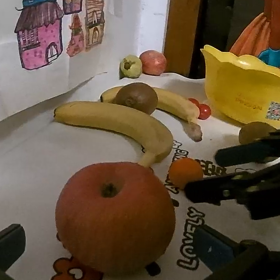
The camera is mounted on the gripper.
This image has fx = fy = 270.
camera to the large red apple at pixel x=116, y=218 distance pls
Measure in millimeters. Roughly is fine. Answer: 124 millimeters
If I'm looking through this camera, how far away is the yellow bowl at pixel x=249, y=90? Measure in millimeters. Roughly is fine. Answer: 358 millimeters
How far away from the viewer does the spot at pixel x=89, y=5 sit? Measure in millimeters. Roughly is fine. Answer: 345 millimeters
